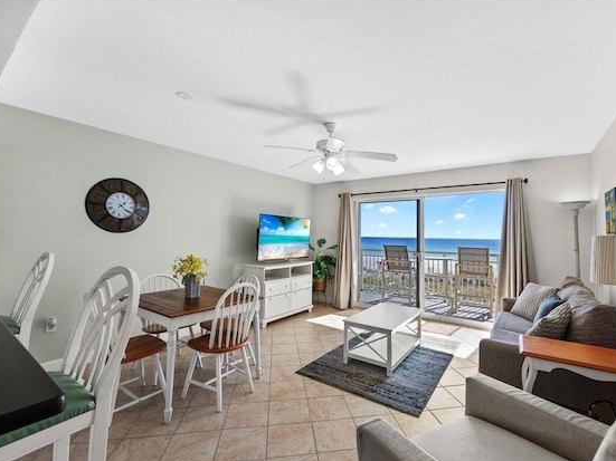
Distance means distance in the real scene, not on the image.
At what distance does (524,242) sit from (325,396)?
3.17 meters

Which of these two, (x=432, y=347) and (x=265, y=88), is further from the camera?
(x=432, y=347)

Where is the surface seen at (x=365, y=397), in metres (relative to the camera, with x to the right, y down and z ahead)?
(0.47, 1.37, 2.28)

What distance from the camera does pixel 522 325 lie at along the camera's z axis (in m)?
2.57

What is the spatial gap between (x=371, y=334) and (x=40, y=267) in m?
3.13

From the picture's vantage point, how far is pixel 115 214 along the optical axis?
10.4 feet

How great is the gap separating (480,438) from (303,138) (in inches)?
110

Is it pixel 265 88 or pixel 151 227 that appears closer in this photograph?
pixel 265 88

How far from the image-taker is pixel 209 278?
4008mm

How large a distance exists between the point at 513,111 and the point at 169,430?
11.6ft

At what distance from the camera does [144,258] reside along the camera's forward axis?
3.39 metres

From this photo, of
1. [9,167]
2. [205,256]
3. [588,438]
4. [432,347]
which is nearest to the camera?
[588,438]

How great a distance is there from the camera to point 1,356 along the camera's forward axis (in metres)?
0.64

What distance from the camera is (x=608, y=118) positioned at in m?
2.32

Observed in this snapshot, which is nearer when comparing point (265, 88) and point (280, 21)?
point (280, 21)

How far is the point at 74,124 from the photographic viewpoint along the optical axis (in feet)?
9.57

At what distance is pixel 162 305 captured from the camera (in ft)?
7.60

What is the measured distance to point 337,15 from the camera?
4.59ft

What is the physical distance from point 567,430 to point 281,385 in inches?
78.8

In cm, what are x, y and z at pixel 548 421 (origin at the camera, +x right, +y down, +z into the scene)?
(96, 77, 107)

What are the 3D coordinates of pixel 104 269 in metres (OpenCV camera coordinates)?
(-2.11, 0.41, 3.12)

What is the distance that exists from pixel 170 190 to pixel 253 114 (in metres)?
1.70

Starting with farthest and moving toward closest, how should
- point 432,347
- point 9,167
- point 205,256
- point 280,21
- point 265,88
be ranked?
1. point 205,256
2. point 432,347
3. point 9,167
4. point 265,88
5. point 280,21
